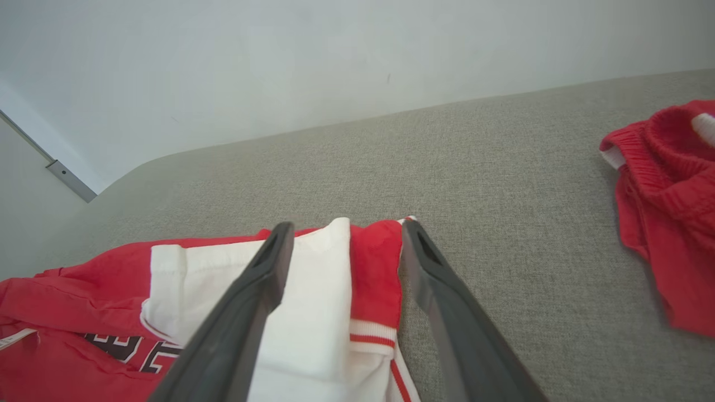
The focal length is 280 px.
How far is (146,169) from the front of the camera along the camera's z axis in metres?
0.463

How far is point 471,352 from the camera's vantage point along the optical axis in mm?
63

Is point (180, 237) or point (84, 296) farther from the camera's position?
point (180, 237)

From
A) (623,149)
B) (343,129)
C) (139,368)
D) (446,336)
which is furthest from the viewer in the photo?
(343,129)

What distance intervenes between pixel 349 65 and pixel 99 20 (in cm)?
52.9

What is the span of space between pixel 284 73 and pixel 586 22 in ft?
1.550

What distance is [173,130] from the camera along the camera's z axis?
2.279 feet

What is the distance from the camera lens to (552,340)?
12.7 cm

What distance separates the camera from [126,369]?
18.4cm

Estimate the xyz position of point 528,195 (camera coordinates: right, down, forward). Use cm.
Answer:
(11.6, -1.9, 18.4)

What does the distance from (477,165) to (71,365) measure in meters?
0.343

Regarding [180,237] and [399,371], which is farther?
[180,237]

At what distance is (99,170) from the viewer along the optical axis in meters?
0.907

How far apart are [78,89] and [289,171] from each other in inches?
31.09

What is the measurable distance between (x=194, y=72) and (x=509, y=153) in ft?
2.055

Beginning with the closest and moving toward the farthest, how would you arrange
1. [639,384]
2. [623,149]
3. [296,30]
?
[639,384] → [623,149] → [296,30]

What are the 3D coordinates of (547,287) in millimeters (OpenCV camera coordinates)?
(100, 33, 142)

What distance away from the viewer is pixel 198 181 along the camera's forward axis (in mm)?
355

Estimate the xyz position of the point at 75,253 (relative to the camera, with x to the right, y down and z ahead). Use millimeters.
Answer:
(-356, 37, 335)

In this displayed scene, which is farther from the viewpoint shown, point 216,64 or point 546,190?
point 216,64

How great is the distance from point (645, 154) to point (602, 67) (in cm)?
34.6

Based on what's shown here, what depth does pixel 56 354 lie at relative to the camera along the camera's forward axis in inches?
7.86

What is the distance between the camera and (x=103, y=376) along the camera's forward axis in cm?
18.3
